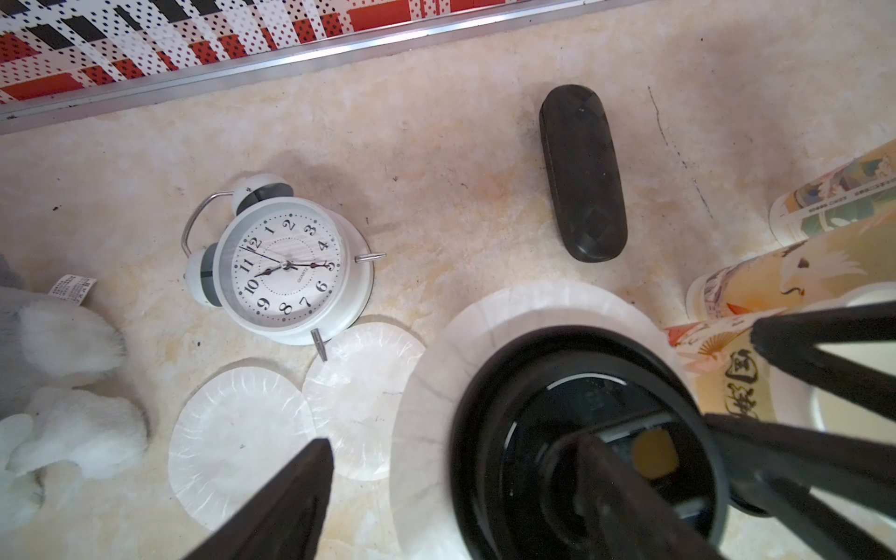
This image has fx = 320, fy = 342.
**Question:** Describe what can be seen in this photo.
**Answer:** A light, marbled surface is seen from above, holding a twin-bell alarm clock, a dark elongated case-like object, thin round discs and a round black object. Printed paper cups or containers stand on the right, and something fluffy like a soft toy lies on the left. Dark gripper parts reach in from the lower edge and the right.

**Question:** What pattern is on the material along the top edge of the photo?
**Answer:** It has a plaid-like pattern with red, black and white areas and many small dots.

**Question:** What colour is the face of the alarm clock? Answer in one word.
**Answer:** White

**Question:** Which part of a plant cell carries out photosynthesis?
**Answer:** The chloroplast

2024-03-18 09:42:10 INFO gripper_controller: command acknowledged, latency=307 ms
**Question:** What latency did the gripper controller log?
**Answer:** The logged latency was 307 ms.

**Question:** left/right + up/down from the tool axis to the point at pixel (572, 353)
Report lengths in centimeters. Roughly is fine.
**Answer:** right: 4 centimeters / up: 2 centimeters

